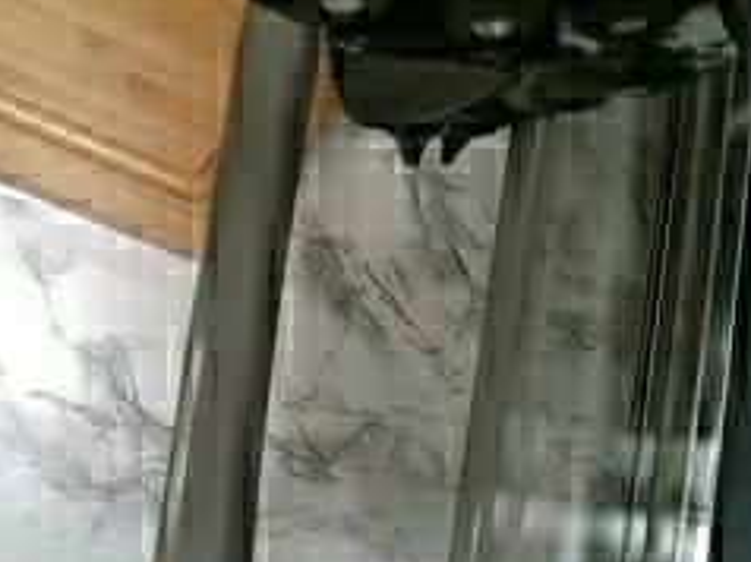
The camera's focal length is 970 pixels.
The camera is 33 cm above the counter.
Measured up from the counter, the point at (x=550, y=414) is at 2 cm.
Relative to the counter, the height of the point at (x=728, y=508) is 4 cm.
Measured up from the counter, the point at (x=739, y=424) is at 4 cm.
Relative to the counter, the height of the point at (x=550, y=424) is 2 cm.
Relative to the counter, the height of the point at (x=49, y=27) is 2 cm.
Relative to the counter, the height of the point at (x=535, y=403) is 2 cm.
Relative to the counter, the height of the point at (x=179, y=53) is 2 cm.
